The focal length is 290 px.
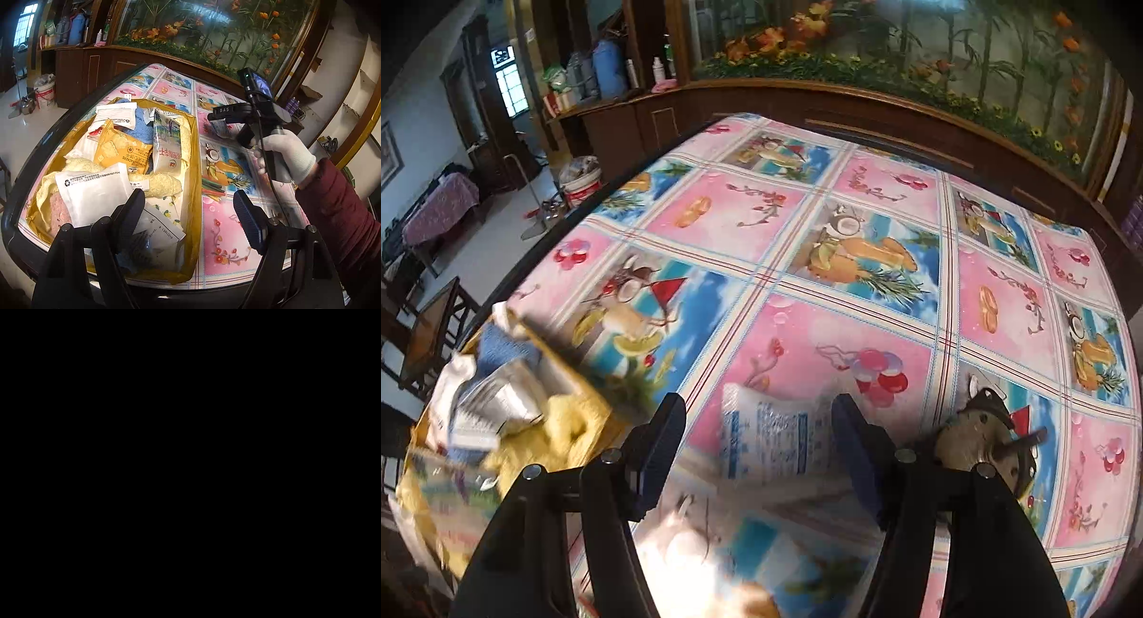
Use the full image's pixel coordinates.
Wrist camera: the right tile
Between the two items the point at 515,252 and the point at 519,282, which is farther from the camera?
the point at 515,252

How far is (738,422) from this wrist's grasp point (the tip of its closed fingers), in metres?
0.05

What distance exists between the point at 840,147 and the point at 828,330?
1.096 feet

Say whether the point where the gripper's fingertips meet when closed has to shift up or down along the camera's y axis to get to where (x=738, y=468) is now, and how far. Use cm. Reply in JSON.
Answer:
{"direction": "down", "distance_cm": 4.5}

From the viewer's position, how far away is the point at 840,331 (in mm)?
197

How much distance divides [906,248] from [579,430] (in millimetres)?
291

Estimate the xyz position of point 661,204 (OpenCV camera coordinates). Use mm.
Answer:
(-107, -128, 291)

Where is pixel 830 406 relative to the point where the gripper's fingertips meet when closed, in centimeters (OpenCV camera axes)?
(4.2, 1.5, 3.9)

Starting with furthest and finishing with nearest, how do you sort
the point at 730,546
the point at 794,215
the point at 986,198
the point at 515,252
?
the point at 515,252 > the point at 986,198 > the point at 794,215 > the point at 730,546

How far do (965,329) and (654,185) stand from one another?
1.168 feet

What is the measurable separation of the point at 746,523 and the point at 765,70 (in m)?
1.30

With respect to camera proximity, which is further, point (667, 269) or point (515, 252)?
point (515, 252)

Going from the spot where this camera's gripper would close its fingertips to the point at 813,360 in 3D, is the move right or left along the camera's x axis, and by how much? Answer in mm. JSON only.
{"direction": "right", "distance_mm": 34}

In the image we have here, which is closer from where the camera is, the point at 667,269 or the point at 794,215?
the point at 667,269

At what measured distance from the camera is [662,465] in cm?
8.3

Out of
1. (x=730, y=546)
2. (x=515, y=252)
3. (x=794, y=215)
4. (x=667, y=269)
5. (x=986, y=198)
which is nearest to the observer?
(x=730, y=546)

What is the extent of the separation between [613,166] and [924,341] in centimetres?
168.7

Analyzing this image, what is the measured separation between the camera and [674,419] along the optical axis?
0.333 ft

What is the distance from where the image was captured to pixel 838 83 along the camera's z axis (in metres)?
0.79

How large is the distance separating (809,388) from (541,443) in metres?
0.16

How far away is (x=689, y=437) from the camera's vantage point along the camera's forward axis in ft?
0.53

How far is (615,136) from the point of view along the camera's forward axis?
112.8 centimetres

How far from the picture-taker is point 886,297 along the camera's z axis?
0.21 meters

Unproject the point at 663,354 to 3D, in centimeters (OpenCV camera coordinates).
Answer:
(-6.6, 2.2, 19.5)

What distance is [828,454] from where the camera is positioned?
0.15m

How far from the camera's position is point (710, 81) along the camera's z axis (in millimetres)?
925

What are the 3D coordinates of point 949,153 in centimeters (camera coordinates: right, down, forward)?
(69.0, -61.1, 76.7)
